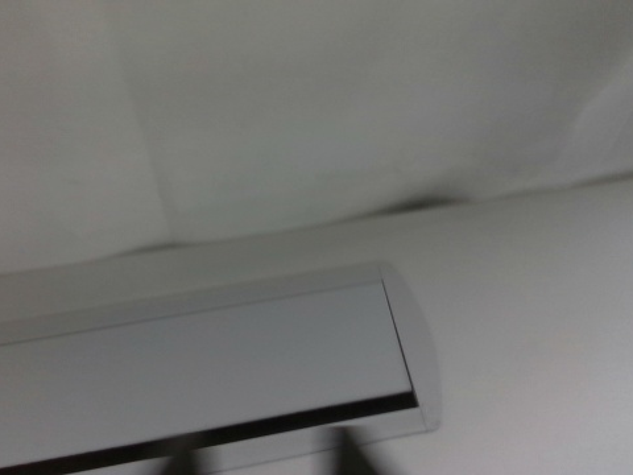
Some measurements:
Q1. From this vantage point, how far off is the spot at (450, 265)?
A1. 476 mm.

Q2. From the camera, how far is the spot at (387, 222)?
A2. 492 mm.

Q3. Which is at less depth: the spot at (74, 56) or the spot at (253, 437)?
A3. The spot at (74, 56).

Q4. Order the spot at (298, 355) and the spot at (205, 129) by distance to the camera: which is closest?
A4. The spot at (205, 129).

